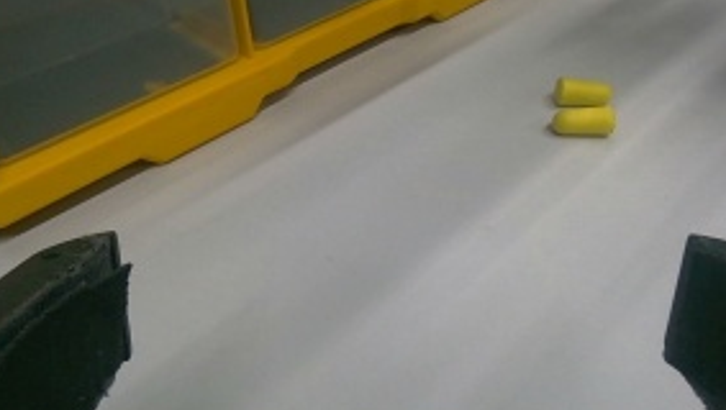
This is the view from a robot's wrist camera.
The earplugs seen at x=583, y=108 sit 24.7 centimeters from the camera.
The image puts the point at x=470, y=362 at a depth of 16.8 centimeters.
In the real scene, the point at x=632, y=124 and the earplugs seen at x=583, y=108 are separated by 2.8 centimeters, point to point.
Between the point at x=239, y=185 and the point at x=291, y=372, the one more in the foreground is the point at x=291, y=372.
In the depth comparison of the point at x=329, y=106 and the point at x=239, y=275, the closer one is the point at x=239, y=275.
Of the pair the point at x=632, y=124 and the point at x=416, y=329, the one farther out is the point at x=632, y=124.
